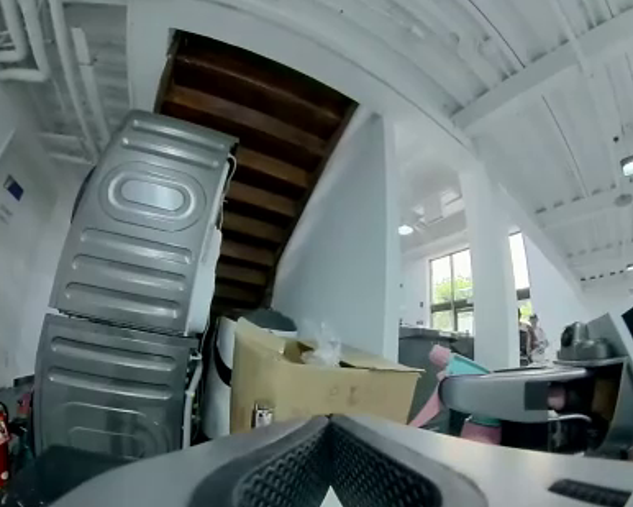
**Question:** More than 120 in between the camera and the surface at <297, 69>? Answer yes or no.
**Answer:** No

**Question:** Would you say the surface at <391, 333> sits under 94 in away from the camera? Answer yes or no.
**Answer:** Yes

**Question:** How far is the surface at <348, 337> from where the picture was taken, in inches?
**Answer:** 50.6

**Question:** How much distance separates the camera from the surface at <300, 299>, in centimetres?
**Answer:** 202.0

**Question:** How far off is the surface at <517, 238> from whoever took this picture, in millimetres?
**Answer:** 5582

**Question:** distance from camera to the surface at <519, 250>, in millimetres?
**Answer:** 5480

